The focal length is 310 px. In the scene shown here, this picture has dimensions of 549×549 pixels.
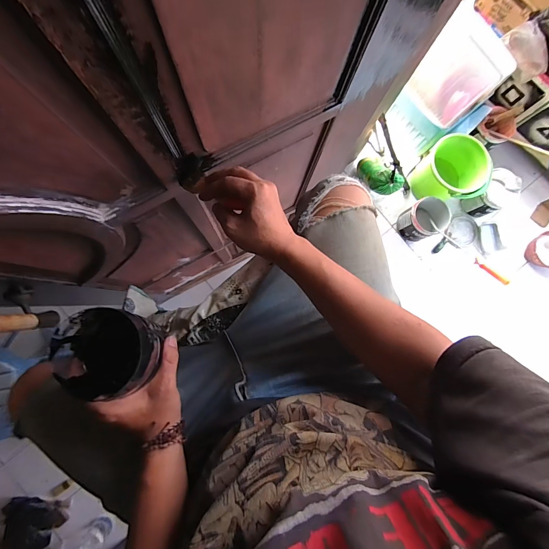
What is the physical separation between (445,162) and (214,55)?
165.4cm

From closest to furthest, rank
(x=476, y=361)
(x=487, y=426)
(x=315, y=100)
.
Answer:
(x=487, y=426), (x=476, y=361), (x=315, y=100)

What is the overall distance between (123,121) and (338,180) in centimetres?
32.1

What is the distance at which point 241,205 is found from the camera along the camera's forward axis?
1.161ft

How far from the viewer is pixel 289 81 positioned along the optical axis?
1.283ft

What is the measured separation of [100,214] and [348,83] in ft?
1.353

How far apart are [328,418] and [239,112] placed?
0.367 metres

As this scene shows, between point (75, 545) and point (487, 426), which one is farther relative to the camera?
point (75, 545)

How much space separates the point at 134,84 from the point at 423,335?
35.2cm

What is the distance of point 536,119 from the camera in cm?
151.7

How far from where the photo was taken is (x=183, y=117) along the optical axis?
1.179 feet

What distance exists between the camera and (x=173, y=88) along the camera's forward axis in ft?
1.021

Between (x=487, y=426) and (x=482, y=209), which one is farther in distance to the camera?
(x=482, y=209)

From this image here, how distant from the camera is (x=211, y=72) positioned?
31.2 centimetres

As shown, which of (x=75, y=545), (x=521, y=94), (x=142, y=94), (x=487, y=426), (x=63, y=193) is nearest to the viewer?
(x=487, y=426)

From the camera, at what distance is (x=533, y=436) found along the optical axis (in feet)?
0.632

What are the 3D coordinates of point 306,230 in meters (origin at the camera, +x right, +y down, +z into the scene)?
(0.048, -0.066, 0.461)

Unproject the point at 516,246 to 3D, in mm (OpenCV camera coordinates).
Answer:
(1212, -140, 1558)

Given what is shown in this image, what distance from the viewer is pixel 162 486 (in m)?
0.335

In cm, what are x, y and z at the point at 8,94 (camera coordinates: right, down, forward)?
(-19.4, -13.1, 22.7)

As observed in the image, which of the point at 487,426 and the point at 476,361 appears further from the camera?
the point at 476,361

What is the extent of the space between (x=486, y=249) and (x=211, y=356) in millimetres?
1648

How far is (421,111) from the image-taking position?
145.6cm
